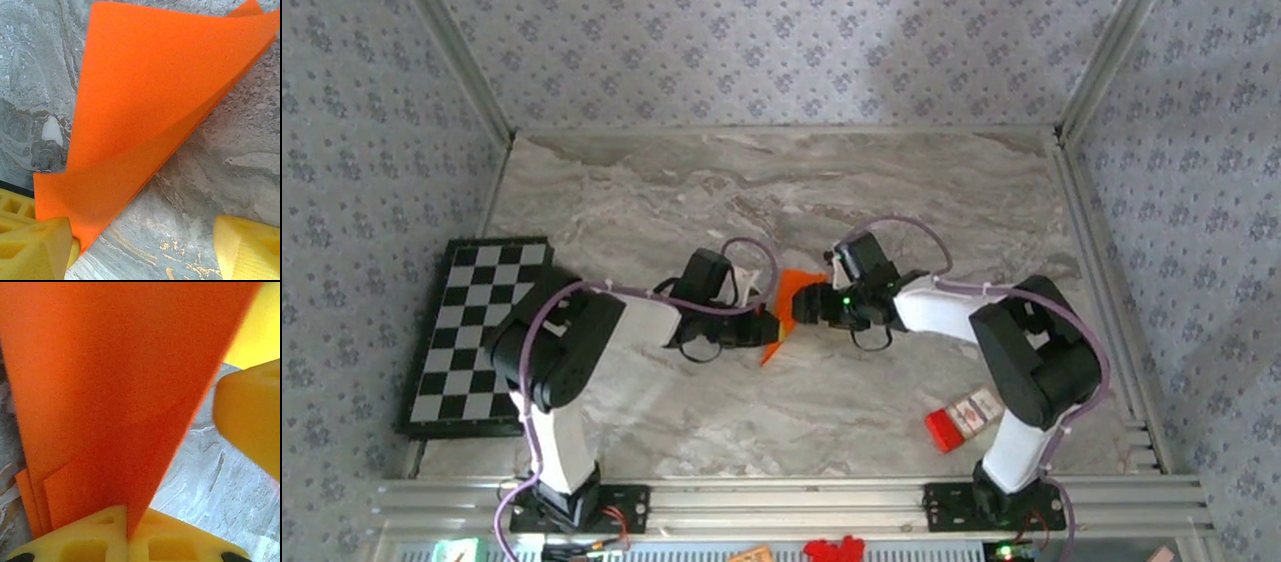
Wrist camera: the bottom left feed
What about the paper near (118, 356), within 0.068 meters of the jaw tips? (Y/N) Y
